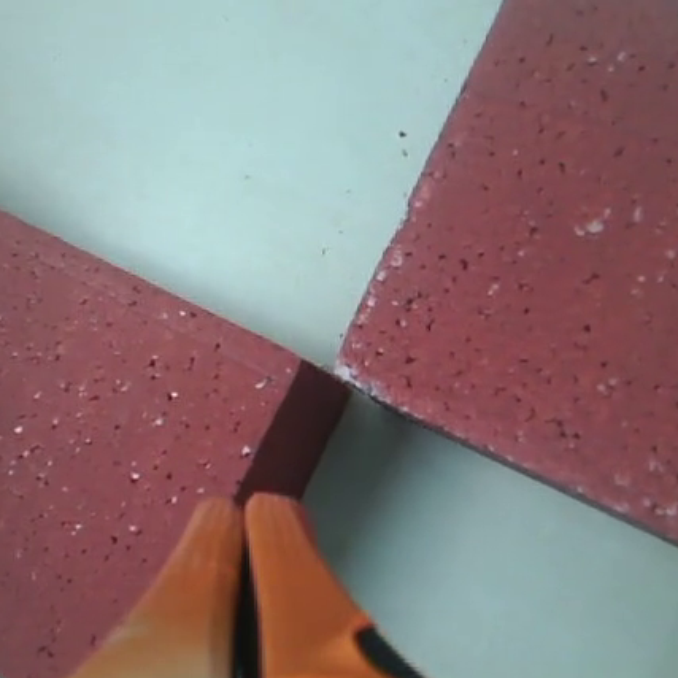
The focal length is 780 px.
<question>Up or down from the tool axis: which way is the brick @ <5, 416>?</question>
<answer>down</answer>
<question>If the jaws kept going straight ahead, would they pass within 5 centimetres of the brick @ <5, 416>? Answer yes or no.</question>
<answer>No</answer>
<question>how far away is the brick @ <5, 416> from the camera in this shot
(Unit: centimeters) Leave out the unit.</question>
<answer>23.5</answer>
